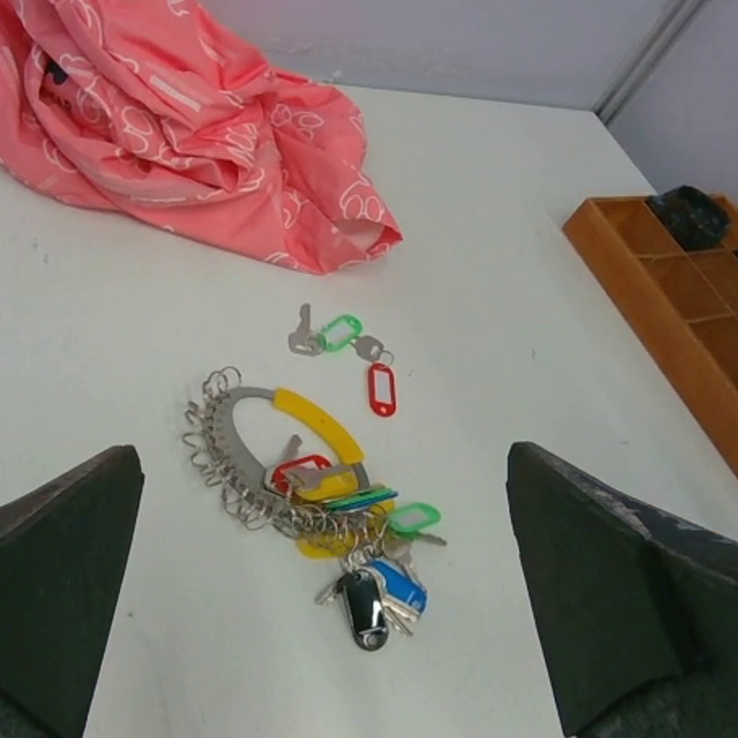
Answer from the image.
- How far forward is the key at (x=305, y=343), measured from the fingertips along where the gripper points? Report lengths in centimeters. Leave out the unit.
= 26.0
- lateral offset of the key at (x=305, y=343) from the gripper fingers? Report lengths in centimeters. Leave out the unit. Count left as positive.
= 1.6
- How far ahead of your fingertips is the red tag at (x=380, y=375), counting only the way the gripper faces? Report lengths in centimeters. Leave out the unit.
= 24.2
